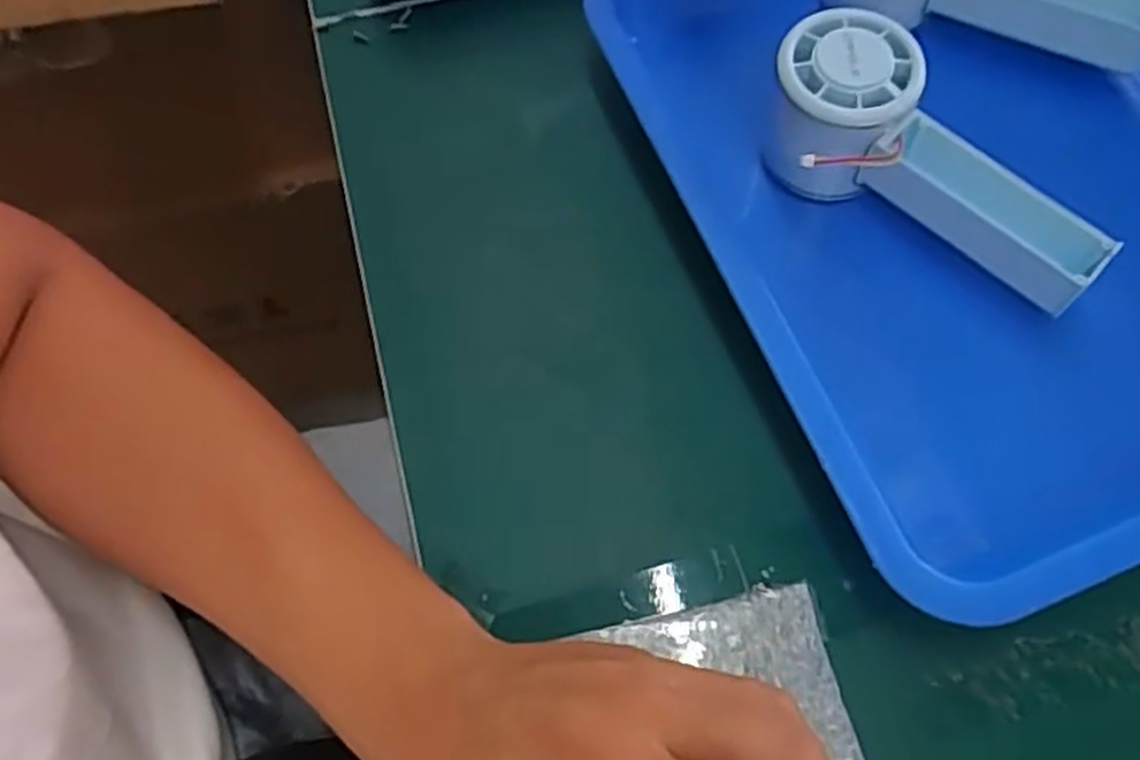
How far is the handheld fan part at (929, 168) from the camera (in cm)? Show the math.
Edges: (782, 39), (1059, 315)
Actual size ≈ 15.7 cm
Size in the image = √((1059 − 782)² + (315 − 39)²) = 391 px
Focal length ≈ 880 px
Distance = focal length × actual size ÷ size in the image = 880 × 15.7 ÷ 391 = 35.3 cm
